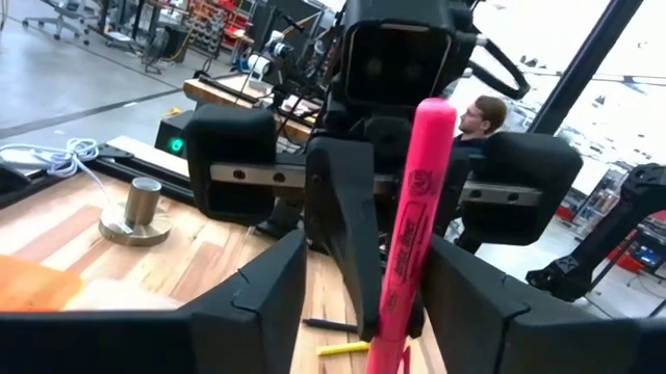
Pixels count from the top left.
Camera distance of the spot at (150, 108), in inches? 141.1
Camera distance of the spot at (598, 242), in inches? 24.5
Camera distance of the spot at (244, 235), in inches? 24.4
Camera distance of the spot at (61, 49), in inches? 160.0
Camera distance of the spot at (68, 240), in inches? 17.2
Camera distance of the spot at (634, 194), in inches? 21.0
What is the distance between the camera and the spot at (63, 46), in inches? 163.7
